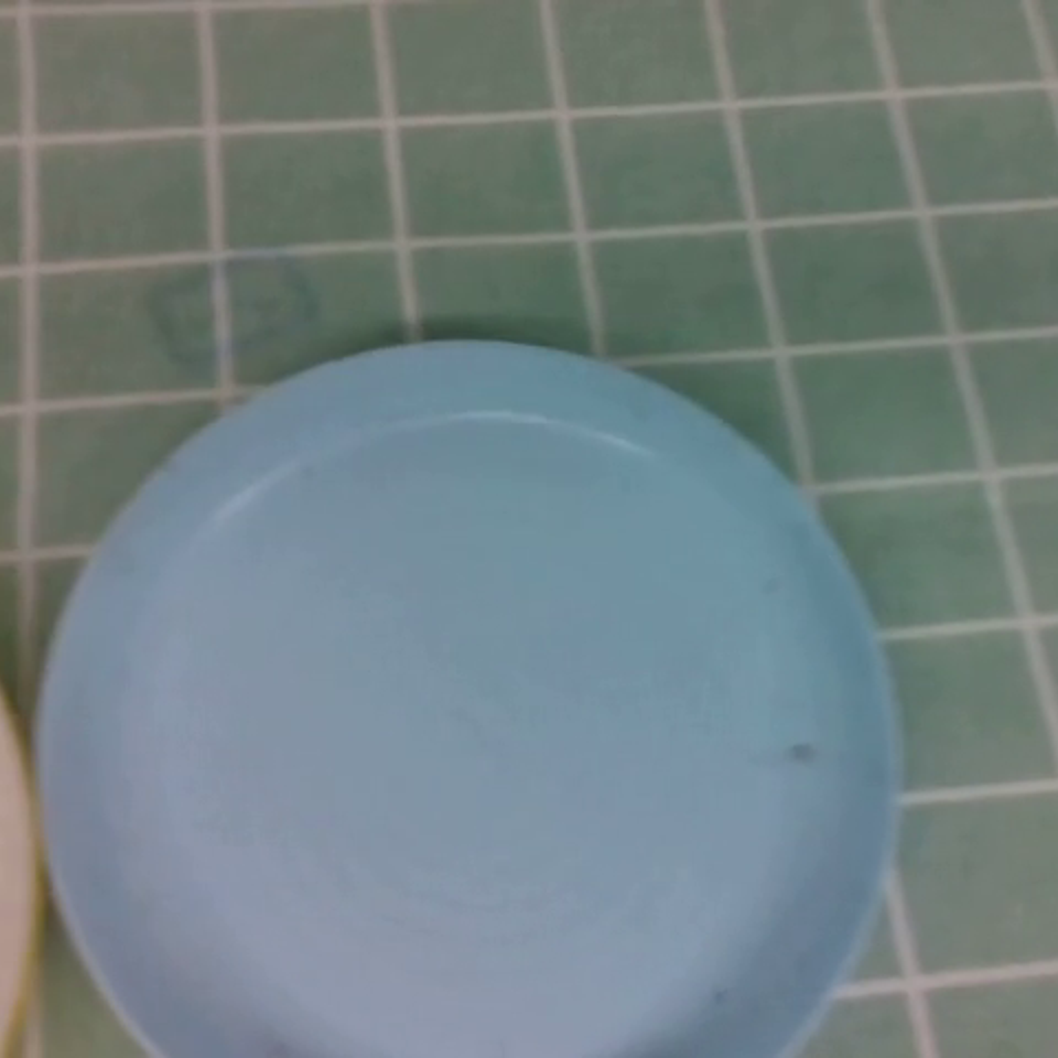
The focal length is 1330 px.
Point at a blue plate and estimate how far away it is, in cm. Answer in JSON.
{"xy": [457, 715], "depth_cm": 32.5}
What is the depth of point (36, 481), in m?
0.342
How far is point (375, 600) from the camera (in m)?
0.334
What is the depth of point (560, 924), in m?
0.309
